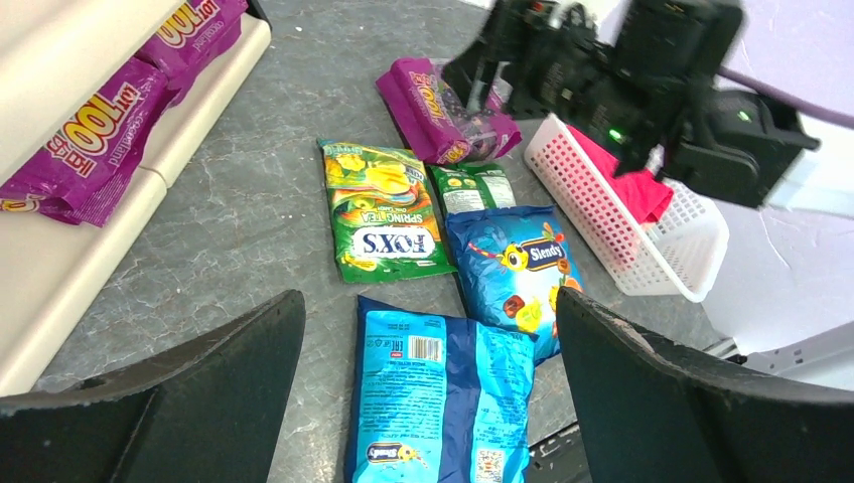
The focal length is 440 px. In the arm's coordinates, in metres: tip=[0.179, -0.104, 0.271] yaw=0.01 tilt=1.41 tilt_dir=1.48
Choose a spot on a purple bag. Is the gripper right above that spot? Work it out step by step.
Purple bag: at (452, 135)
Spot straight below the gripper: (266, 404)
Gap right in the image ≈ 0.155 m
Gap up in the image ≈ 0.313 m
Image right, in the arm's axes = (cos(yaw), sin(yaw)) = (cos(0.01), sin(0.01)) = (1.000, 0.010)
Image up, in the arm's axes = (-sin(yaw), cos(yaw)) = (-0.010, 1.000)
Move = gap right * image right + gap up * image up = 0.155 * (1.000, 0.010) + 0.313 * (-0.010, 1.000) = (0.152, 0.315) m
Goal = tip + move = (0.179, -0.104) + (0.152, 0.315) = (0.331, 0.211) m
Length of the move = sqrt(0.152^2 + 0.315^2) = 0.350 m
Lined up (within 0.02 m)? 0.350 >= 0.02, so no
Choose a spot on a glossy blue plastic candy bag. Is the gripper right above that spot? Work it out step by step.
Glossy blue plastic candy bag: at (443, 384)
Spot straight below the gripper: (266, 404)
Gap right in the image ≈ 0.141 m
Gap up in the image ≈ 0.021 m
Image right, in the arm's axes = (cos(yaw), sin(yaw)) = (cos(0.01), sin(0.01)) = (1.000, 0.010)
Image up, in the arm's axes = (-sin(yaw), cos(yaw)) = (-0.010, 1.000)
Move = gap right * image right + gap up * image up = 0.141 * (1.000, 0.010) + 0.021 * (-0.010, 1.000) = (0.141, 0.022) m
Goal = tip + move = (0.179, -0.104) + (0.141, 0.022) = (0.320, -0.082) m
Length of the move = sqrt(0.141^2 + 0.022^2) = 0.143 m
Lined up (within 0.02 m)? 0.143 >= 0.02, so no
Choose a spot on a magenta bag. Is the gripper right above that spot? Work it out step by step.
Magenta bag: at (199, 30)
Spot straight below the gripper: (266, 404)
Gap right in the image ≈ -0.123 m
Gap up in the image ≈ 0.296 m
Image right, in the arm's axes = (cos(yaw), sin(yaw)) = (cos(0.01), sin(0.01)) = (1.000, 0.010)
Image up, in the arm's axes = (-sin(yaw), cos(yaw)) = (-0.010, 1.000)
Move = gap right * image right + gap up * image up = -0.123 * (1.000, 0.010) + 0.296 * (-0.010, 1.000) = (-0.126, 0.295) m
Goal = tip + move = (0.179, -0.104) + (-0.126, 0.295) = (0.053, 0.191) m
Length of the move = sqrt((-0.126)^2 + 0.295^2) = 0.321 m
Lined up (within 0.02 m)? 0.321 >= 0.02, so no
